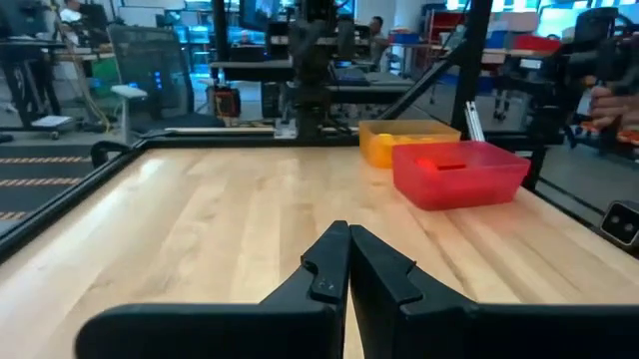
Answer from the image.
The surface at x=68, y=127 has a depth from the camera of 156.1 inches.
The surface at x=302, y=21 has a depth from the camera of 20.5 inches.
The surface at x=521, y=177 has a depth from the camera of 19.2 inches.
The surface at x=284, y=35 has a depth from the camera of 21.2 inches.
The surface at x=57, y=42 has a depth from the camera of 150.6 inches.
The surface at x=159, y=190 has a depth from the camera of 20.9 inches.
